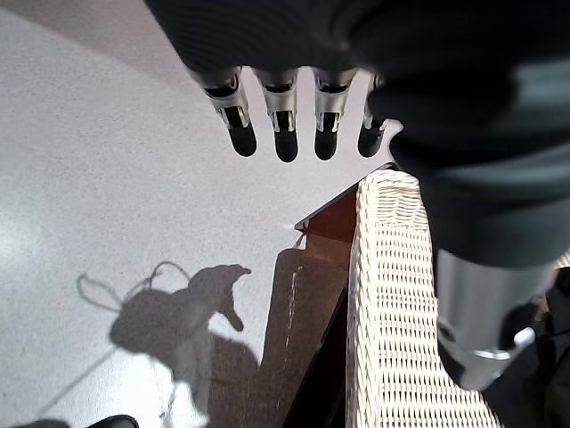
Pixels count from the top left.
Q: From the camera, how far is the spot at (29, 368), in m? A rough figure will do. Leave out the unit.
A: 0.40
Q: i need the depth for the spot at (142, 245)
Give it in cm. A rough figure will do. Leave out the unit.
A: 52
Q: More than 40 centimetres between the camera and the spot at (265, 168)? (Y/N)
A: Y.
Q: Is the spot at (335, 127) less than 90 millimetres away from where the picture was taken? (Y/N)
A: N.
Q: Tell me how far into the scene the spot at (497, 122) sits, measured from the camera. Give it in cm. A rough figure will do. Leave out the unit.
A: 5
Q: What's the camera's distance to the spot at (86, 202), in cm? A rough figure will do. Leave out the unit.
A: 51
